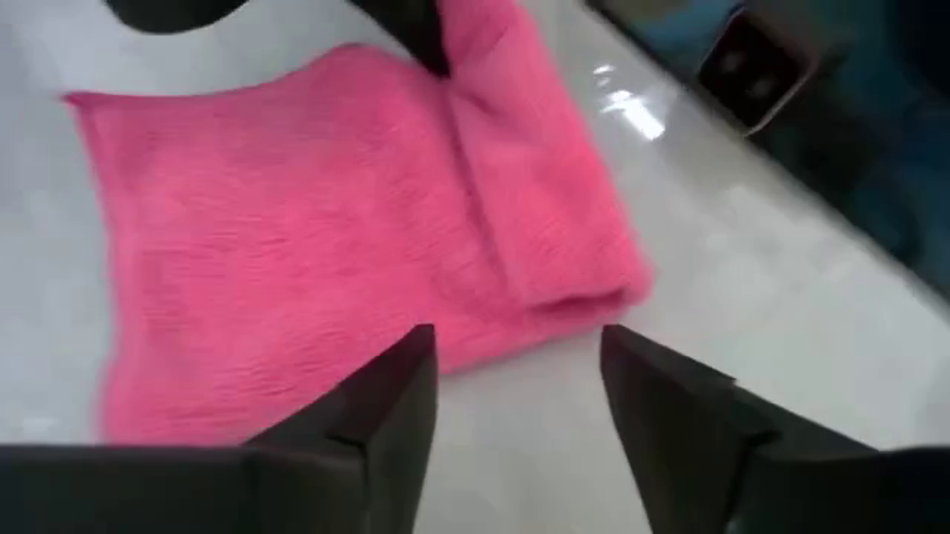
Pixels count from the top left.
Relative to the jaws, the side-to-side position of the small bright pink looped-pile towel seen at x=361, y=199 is 2.2 in left.
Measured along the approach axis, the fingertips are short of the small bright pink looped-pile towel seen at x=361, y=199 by 3.3 in.
